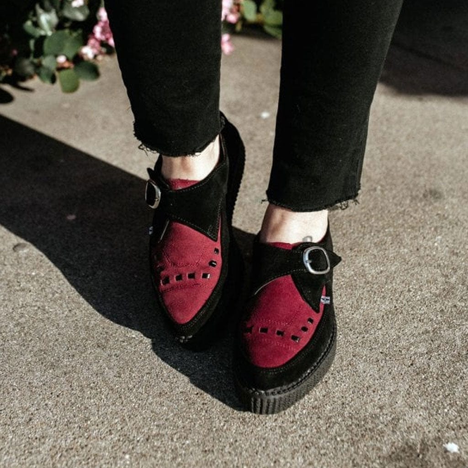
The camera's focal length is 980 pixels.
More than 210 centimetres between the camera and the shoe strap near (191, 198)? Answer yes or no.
no
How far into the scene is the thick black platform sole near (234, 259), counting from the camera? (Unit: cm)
103.6 centimetres
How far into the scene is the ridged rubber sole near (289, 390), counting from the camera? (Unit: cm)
91.5 centimetres
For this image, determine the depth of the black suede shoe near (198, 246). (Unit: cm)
99.3 centimetres
